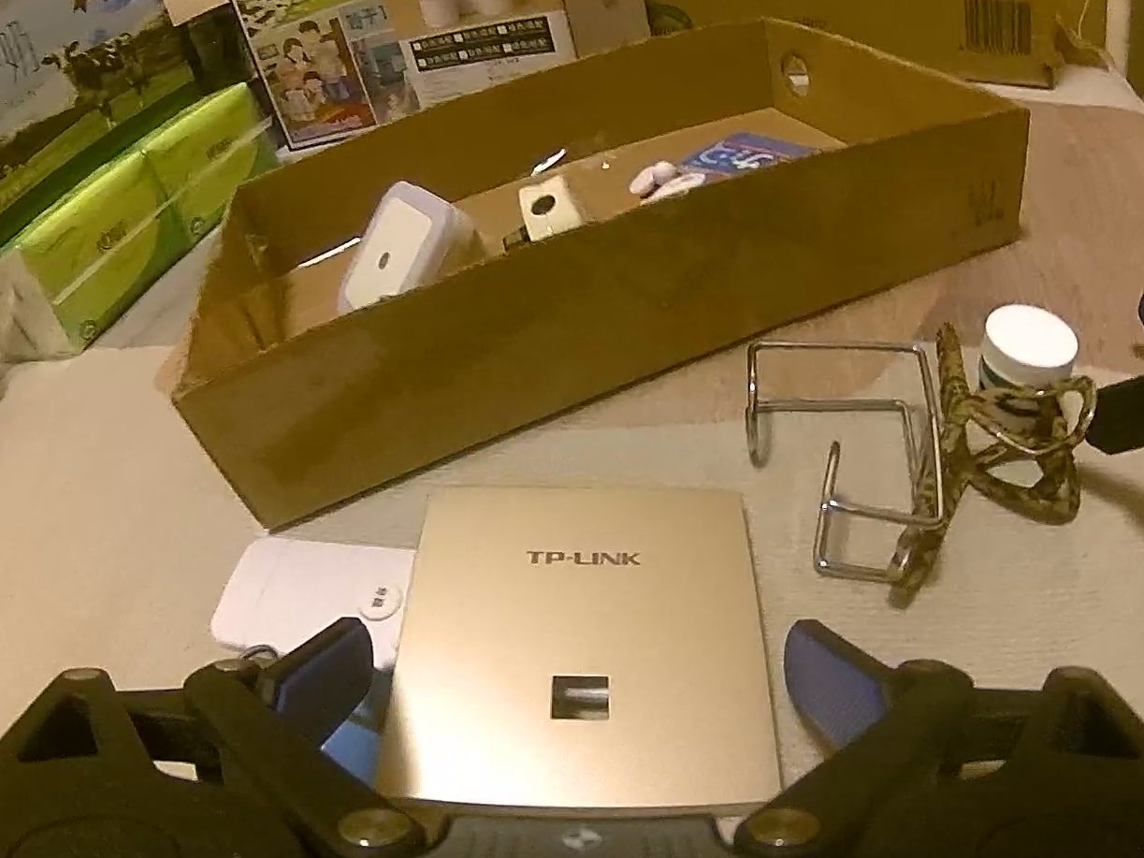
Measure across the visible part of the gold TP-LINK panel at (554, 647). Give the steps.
Physical size ≈ 8.5 cm
Opposite edges: (399, 647), (764, 647)
Size in the image = 764 - 399 = 365 px
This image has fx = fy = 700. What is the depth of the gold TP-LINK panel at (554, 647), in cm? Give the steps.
Depth = focal length * physical size / size in the image = 700 * 8.5 / 365 = 16.3 cm
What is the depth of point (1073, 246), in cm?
25.1
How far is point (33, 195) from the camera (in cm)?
37.5
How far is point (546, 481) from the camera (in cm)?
21.8
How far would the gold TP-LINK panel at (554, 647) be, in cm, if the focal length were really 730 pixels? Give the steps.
Depth = focal length * physical size / size in the image = 730 * 8.5 / 365 = 17.0 cm
